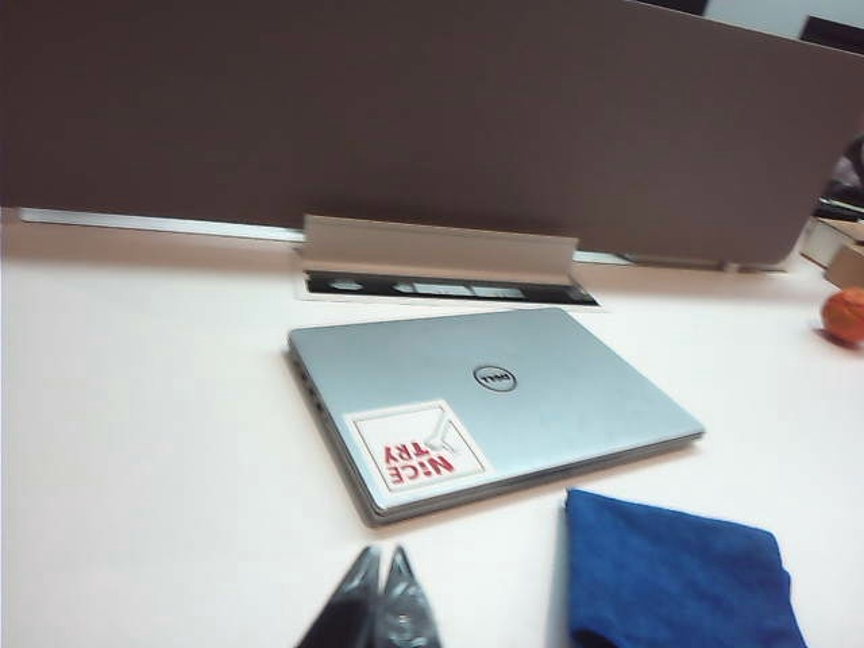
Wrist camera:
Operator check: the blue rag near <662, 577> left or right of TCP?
right
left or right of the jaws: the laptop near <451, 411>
right
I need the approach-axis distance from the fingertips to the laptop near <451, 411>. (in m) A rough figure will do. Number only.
0.35
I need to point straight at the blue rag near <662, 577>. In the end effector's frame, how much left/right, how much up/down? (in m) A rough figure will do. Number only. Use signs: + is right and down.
0.15, 0.26
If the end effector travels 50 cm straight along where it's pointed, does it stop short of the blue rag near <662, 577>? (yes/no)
no
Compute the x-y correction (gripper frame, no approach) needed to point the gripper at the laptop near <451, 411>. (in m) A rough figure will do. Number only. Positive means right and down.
0.01, 0.23
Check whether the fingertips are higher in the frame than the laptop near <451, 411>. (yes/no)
no
